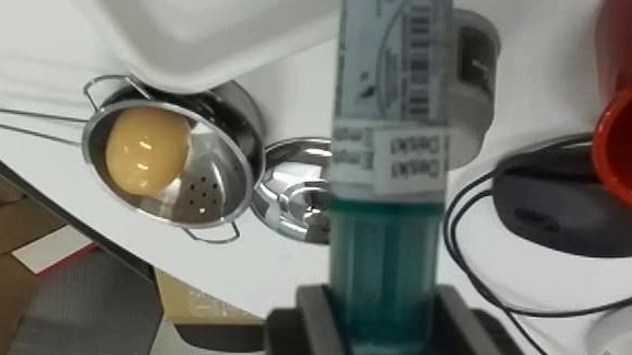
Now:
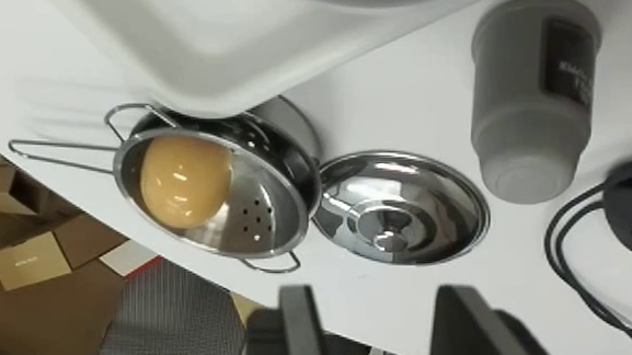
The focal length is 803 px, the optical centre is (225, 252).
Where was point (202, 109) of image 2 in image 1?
[173, 84]
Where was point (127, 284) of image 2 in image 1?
[40, 280]
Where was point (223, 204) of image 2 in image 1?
[176, 178]
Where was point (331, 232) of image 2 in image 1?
[262, 213]
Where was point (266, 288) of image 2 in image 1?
[196, 268]
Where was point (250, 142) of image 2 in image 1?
[211, 118]
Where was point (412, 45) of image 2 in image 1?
hidden
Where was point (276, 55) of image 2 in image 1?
[241, 43]
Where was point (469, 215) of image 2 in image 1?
hidden
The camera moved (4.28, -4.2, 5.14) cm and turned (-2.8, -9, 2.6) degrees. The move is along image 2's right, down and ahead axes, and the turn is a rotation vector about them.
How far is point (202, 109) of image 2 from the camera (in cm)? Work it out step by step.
Same point in image 1: (173, 84)
Lens distortion: small
Without the rotation = (173, 84) rotated by (2.8, 9, -2.6) degrees = (291, 42)
Parallax in x = 291 - 202 = 89 px
Pixels from centre = 291 - 225 = 66 px
Depth = (focal length * move right - pixels from centre * move ahead) / parallax = (803 * 4.28 - 66 * 5.14) / 89 = (3436.84 - 339.24) / 89 = 3097.6 / 89 = 34.8 cm
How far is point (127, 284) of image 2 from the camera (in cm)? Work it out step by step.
Same point in image 1: (40, 280)
Lens distortion: small
Without the rotation = (40, 280) rotated by (2.8, 9, -2.6) degrees = (170, 246)
Parallax in x = 170 - 127 = 43 px
Pixels from centre = 170 - 225 = -55 px
Depth = (focal length * move right - pixels from centre * move ahead) / parallax = (803 * 4.28 - (-55) * 5.14) / 43 = (3436.84 - (-282.7)) / 43 = 3719.54 / 43 = 86.5 cm
